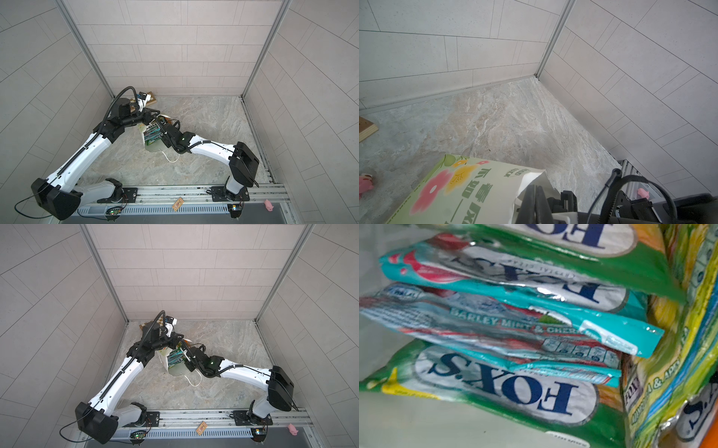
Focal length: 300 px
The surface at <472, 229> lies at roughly 150 mm from the camera.
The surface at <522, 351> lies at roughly 174 mm from the camera.
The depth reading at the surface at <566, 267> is 138 mm.
